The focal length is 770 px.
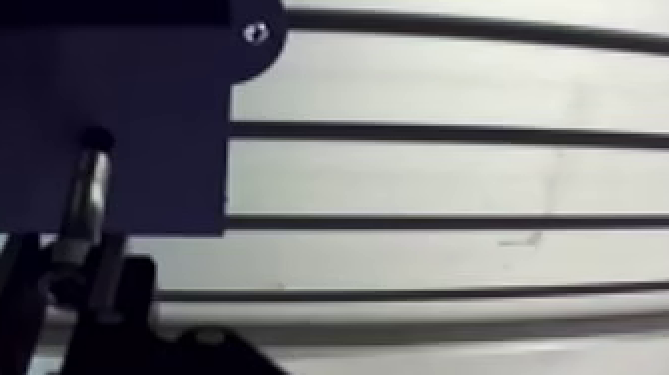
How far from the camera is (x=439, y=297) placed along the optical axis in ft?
1.270

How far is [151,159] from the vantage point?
21.2 centimetres

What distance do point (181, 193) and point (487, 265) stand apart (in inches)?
7.72

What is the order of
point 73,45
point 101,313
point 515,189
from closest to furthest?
1. point 101,313
2. point 73,45
3. point 515,189

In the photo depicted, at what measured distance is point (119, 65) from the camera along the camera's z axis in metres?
0.191

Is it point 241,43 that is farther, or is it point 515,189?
point 515,189

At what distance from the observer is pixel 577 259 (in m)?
0.379

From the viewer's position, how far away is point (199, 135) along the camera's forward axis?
0.686 feet

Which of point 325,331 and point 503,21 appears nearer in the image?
point 503,21

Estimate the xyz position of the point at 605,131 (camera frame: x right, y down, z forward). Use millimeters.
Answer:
(120, -24, 323)

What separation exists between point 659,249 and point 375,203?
16.8 cm

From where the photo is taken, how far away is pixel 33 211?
21.8 centimetres

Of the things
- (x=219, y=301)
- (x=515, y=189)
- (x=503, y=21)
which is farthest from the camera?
(x=219, y=301)

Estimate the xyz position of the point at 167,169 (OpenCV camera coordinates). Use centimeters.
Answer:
(-4.8, -0.5, 21.5)

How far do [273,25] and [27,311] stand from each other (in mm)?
144

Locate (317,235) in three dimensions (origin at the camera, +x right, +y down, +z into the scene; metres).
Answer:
(-0.008, 0.021, 0.341)

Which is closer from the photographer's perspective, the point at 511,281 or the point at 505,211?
the point at 505,211

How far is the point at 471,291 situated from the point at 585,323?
0.269 ft

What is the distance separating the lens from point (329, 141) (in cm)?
30.7

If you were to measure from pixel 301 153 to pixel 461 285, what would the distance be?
121 mm

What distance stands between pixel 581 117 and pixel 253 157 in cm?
14.0

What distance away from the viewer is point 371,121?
0.303 metres

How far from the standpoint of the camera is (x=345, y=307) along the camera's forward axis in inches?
15.04
